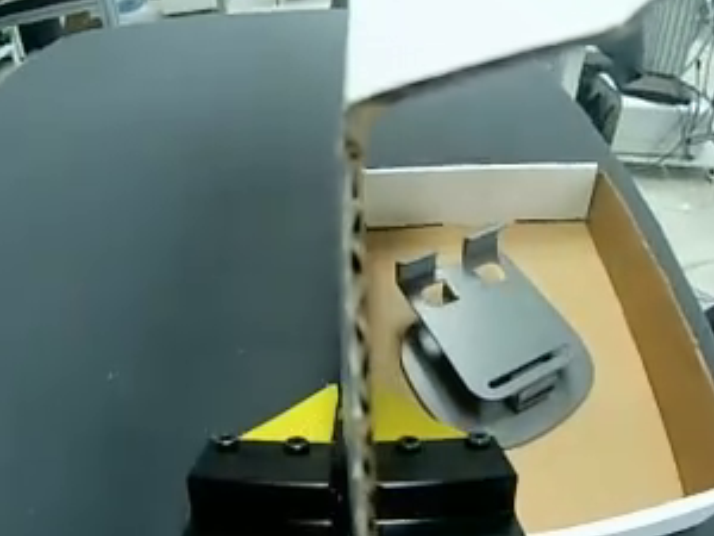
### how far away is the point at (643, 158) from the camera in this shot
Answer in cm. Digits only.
153.4

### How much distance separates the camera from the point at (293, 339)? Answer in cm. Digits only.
24.4

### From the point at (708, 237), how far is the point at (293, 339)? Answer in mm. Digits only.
1670

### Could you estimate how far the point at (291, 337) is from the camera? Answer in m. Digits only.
0.245

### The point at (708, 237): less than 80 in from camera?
Yes

